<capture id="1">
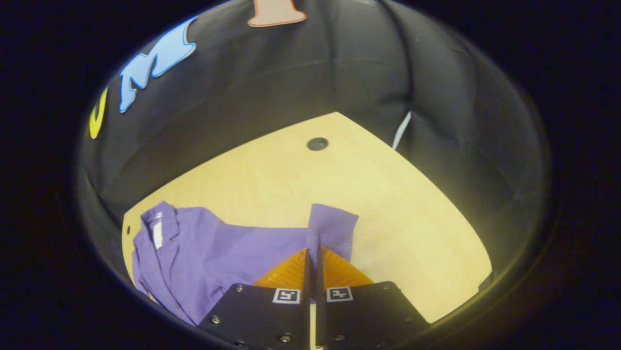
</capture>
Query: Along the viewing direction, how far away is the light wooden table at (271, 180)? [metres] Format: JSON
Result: {"value_m": 0.317}
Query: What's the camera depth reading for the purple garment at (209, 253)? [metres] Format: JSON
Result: {"value_m": 0.224}
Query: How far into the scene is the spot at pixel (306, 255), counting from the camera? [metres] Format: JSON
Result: {"value_m": 0.124}
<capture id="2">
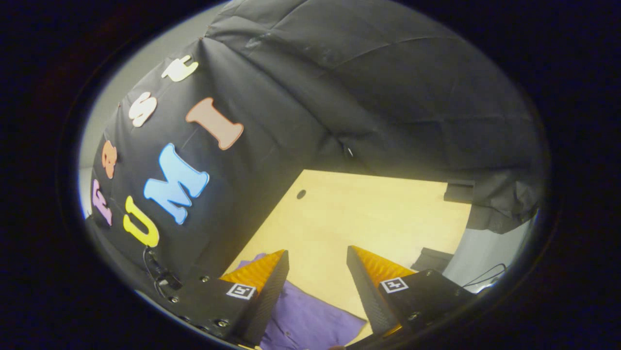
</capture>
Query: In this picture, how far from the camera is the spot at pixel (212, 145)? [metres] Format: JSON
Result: {"value_m": 0.587}
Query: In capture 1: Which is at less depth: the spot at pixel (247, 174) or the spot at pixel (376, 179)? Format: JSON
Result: {"value": "spot at pixel (376, 179)"}
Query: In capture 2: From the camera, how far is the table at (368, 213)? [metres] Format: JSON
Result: {"value_m": 0.434}
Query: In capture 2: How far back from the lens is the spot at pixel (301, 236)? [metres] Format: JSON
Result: {"value_m": 0.531}
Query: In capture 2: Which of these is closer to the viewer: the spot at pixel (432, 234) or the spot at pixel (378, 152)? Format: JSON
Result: {"value": "spot at pixel (432, 234)"}
